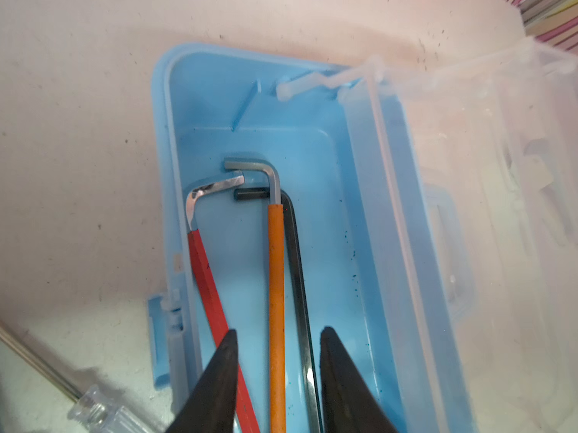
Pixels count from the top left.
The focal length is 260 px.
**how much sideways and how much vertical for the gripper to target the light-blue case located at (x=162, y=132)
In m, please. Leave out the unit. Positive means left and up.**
0.048, 0.062

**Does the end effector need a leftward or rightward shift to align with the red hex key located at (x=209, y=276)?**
left

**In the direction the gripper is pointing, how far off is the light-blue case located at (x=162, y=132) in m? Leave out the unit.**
0.049

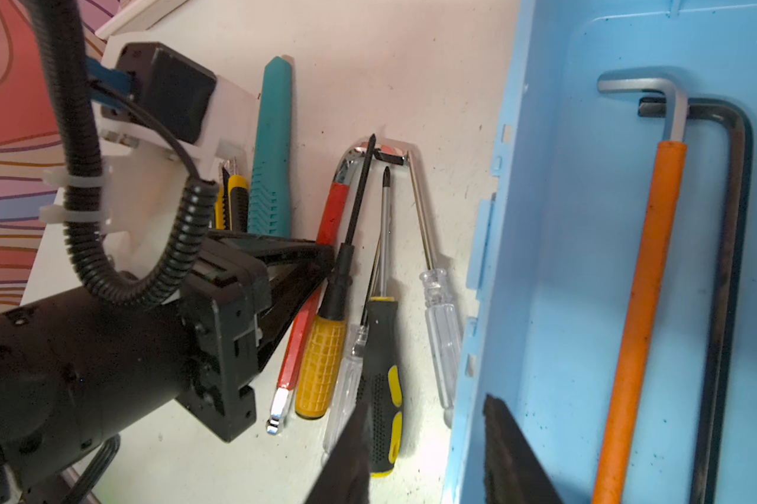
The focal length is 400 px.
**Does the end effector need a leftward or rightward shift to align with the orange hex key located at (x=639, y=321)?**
right

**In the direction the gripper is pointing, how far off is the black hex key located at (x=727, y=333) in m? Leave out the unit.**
0.058

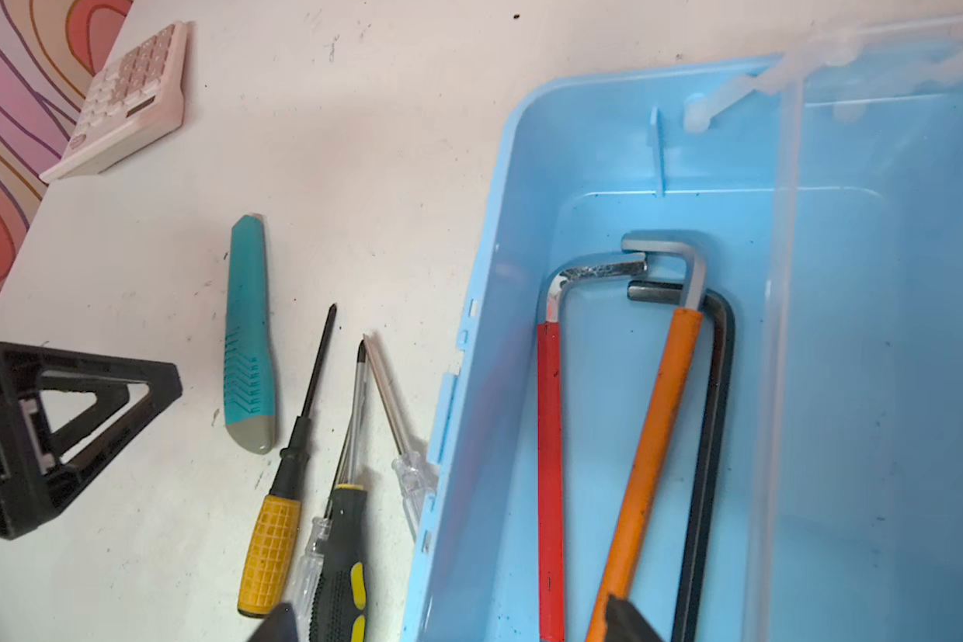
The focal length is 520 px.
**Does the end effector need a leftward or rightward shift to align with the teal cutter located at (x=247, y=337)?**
left

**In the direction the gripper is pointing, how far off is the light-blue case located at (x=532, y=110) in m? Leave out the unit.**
0.168

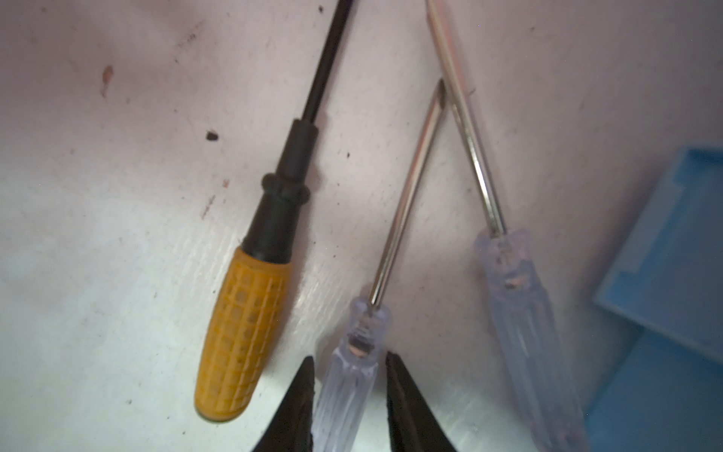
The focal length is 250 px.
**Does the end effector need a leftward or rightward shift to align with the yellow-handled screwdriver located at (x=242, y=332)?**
left

